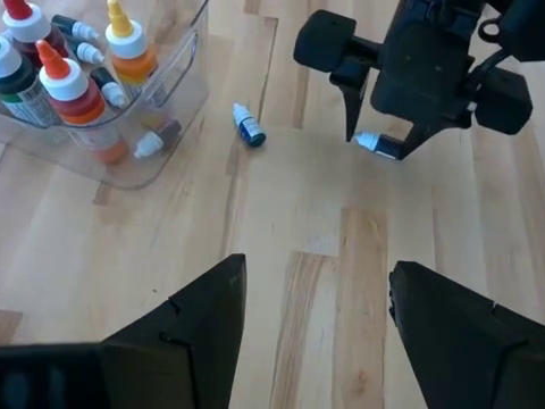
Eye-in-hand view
Give the depth of the spot at pixel [336, 389] relative to the camera. (Unit: cm)
27.7
Say whether the spot at pixel [256, 103] sits closer to the lens than the spot at pixel [16, 52] does.
no
Find the depth of the spot at pixel [102, 301]. (Unit: cm)
29.7
What distance separates the spot at pixel [251, 337] from the camera in cm?
29.0
The spot at pixel [337, 106] is how far from the spot at pixel [251, 337] in cm?
24.9
